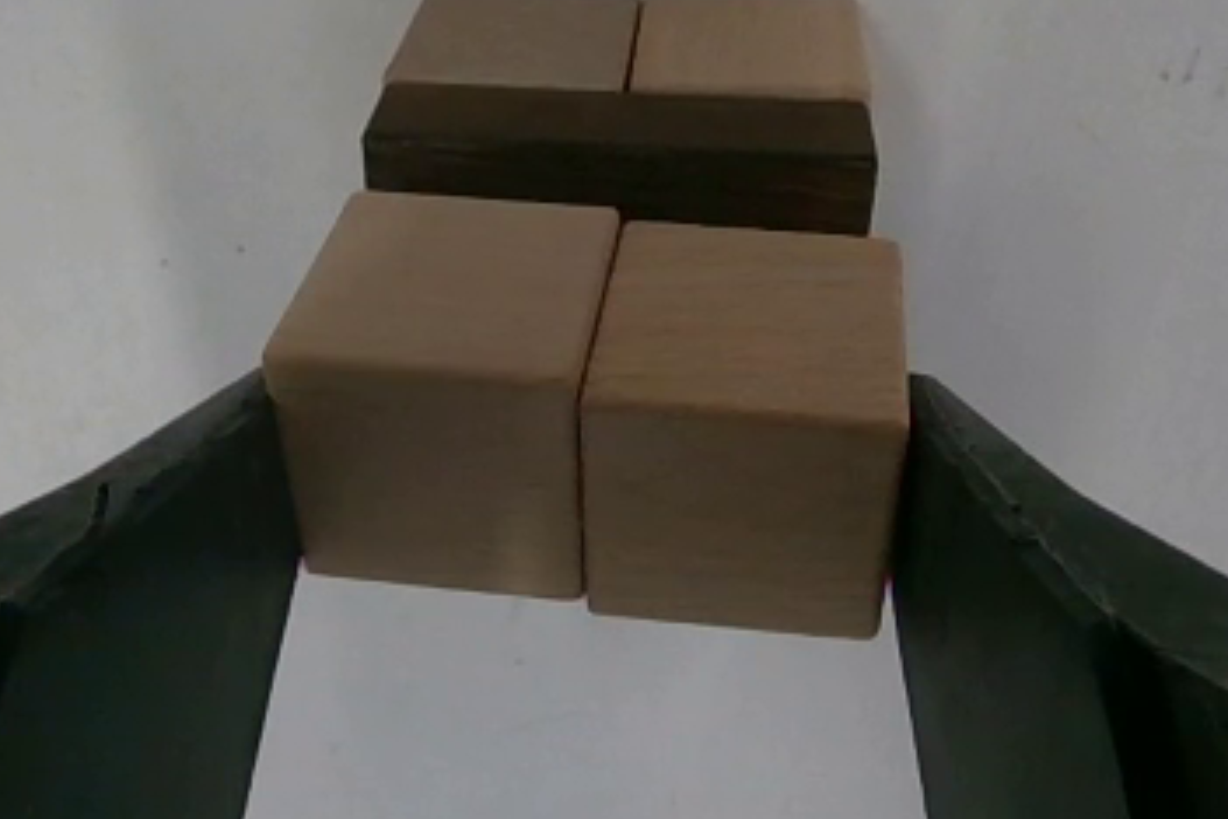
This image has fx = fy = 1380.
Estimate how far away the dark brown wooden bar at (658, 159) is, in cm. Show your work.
Actual size ~ 5.9 cm
Edge pixels: (364, 147), (875, 169)
Apparent size = sqrt((875 - 364)**2 + (169 - 147)**2) = 511 px
Distance = focal length * actual size / apparent size = 1380 * 5.9 / 511 = 15.9 cm
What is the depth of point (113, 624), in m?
0.094
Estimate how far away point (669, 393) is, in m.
0.125
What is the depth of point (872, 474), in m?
0.126
